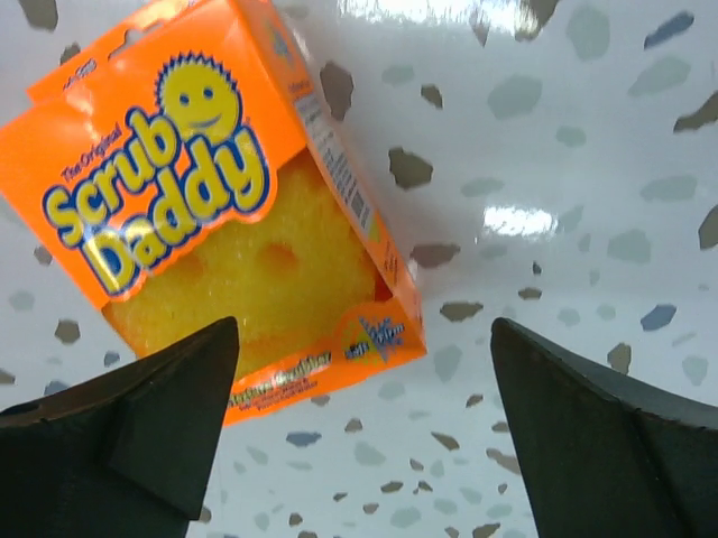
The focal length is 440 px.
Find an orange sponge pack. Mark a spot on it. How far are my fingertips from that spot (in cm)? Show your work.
Where the fingertips would meet: pixel (363, 329), depth ≈ 14.9 cm
Orange sponge pack: pixel (177, 167), depth ≈ 13.8 cm
Ahead = object depth - fingertip depth = 13.8 - 14.9 = -1.1 cm
Right of the fingertips ≈ -5.8 cm
Down from the fingertips ≈ -5.2 cm
Distance = √(ahead² + right² + down²) = √((-1.1)² + (-5.8)² + (-5.2)²) = 7.9 cm
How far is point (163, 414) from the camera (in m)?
0.09
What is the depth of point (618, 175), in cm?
17.3
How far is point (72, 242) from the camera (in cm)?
15.0
